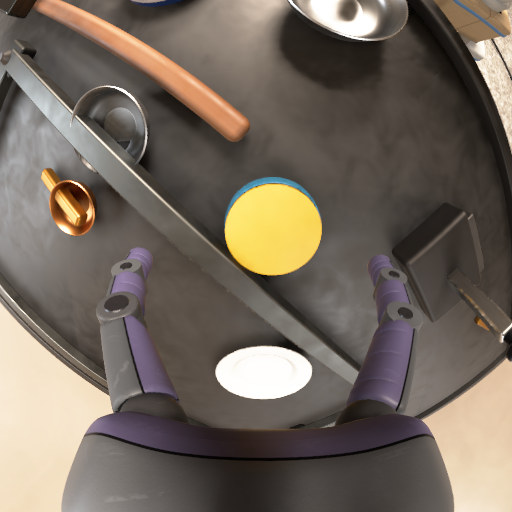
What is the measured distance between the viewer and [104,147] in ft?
0.659

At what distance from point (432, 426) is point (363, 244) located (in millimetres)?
2368

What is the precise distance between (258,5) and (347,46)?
4.45 inches

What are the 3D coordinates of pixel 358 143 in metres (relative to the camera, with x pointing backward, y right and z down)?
(-0.236, 0.119, -0.131)

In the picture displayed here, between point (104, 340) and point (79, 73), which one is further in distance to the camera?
point (79, 73)

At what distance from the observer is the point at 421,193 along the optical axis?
0.259 meters

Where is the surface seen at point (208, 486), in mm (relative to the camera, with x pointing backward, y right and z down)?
(-22, -7, 34)

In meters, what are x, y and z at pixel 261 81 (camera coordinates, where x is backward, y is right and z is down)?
(-0.208, 0.006, -0.189)

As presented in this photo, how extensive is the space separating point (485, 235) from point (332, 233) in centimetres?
31.3

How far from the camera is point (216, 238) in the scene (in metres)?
0.271

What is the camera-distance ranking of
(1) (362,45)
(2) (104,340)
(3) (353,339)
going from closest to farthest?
1. (2) (104,340)
2. (1) (362,45)
3. (3) (353,339)

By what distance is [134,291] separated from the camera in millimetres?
95

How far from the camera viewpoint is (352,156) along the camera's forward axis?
0.244 meters

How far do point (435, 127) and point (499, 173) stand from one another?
0.173m

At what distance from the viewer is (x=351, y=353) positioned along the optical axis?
1.307 feet

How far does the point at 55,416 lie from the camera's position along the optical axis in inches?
20.95

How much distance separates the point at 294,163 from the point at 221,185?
0.287 ft

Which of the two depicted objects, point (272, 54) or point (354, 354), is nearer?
point (272, 54)

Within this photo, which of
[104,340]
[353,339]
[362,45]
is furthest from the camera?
[353,339]

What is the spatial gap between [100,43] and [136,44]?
0.057 meters

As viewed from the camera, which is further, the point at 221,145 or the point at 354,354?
the point at 354,354

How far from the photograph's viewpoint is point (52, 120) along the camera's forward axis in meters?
0.178

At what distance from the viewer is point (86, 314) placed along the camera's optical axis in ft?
1.215
